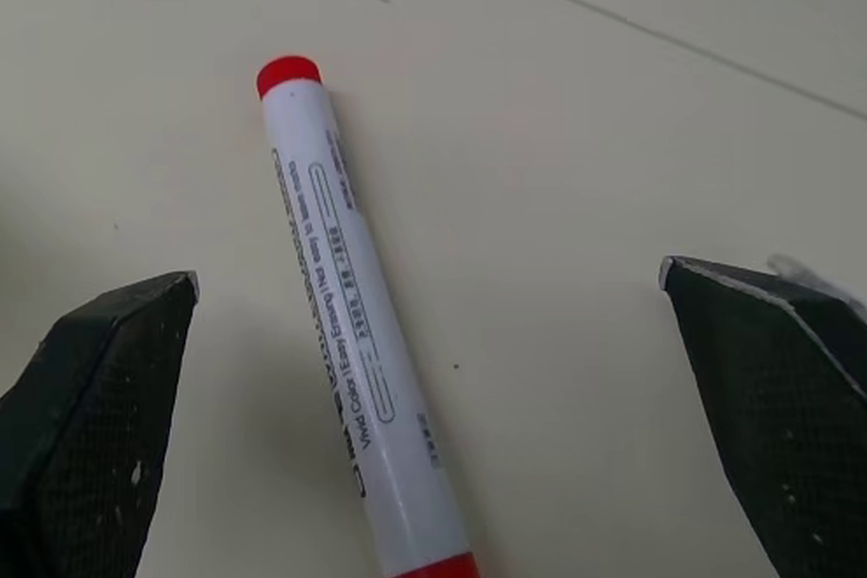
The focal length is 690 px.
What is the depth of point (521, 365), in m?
0.126
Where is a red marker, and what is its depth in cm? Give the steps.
Pixel: (347, 354)
Edges: (327, 364), (404, 341)
Size in the image = sqrt((404 - 327)^2 + (364 - 341)^2) = 80 px
Actual size: about 1.4 cm
Depth = focal length * actual size / size in the image = 690 * 1.4 / 80 = 12.1 cm
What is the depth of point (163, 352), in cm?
8.8
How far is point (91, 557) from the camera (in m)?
0.065
